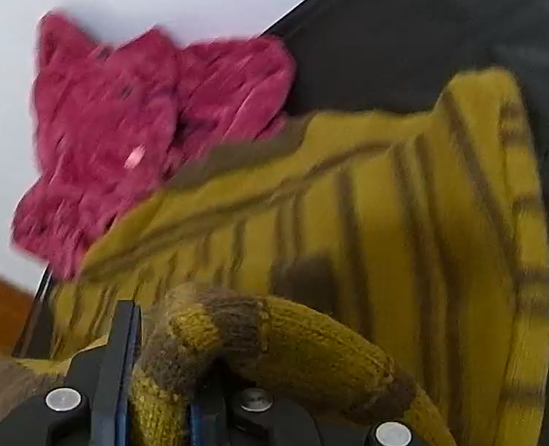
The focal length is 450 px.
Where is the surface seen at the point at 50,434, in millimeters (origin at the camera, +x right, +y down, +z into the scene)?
(-36, 38, 64)

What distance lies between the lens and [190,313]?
0.083 m

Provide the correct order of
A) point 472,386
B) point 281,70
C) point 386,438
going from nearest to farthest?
1. point 386,438
2. point 472,386
3. point 281,70

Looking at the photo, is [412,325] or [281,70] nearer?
[412,325]

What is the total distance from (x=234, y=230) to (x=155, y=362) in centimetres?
24.7

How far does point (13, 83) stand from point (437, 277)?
0.743m

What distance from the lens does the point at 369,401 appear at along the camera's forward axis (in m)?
0.102

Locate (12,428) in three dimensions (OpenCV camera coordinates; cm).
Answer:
(-4.3, 3.7, 6.2)

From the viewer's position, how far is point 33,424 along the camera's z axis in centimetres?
6.5

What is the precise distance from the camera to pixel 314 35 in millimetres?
416

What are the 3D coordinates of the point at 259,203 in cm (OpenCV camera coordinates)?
(-1.1, -1.4, 31.9)

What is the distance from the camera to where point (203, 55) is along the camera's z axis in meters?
0.517

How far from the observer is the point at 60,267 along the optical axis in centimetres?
53.4

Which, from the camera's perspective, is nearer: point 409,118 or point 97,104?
point 409,118

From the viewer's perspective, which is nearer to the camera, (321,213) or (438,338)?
(438,338)

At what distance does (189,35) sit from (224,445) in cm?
58.6

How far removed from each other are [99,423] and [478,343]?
0.154 meters

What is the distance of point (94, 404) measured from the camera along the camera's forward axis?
2.95 inches

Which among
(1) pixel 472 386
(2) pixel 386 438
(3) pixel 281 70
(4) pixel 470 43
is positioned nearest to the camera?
(2) pixel 386 438

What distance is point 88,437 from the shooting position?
70mm

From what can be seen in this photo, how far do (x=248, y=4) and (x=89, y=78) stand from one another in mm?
226

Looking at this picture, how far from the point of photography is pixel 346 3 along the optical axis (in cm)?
39.3

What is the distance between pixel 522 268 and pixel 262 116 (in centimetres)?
30.0
